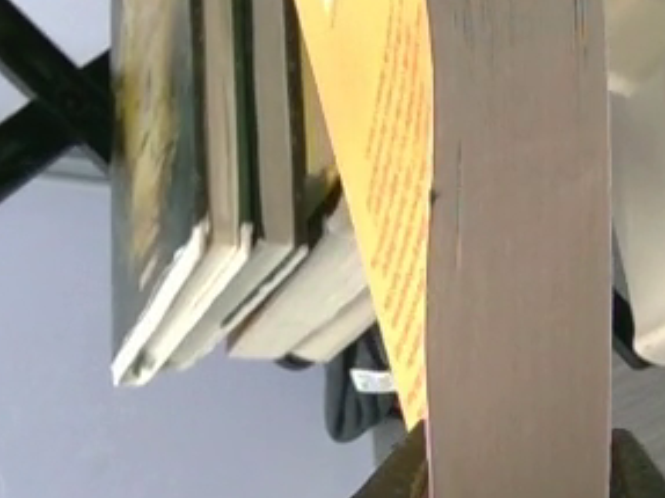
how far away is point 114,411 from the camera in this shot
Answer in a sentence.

From the lens, point 114,411 is about 91.1 centimeters away.

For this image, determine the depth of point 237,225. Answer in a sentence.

From the lens, point 237,225 is about 32.0 centimeters away.

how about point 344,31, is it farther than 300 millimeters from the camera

nope

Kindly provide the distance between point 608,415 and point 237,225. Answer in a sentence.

The estimated distance from point 237,225 to point 608,415 is 21.7 centimeters.

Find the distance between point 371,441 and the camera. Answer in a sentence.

The camera sees point 371,441 at a depth of 95.7 centimeters.

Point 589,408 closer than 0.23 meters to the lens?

yep

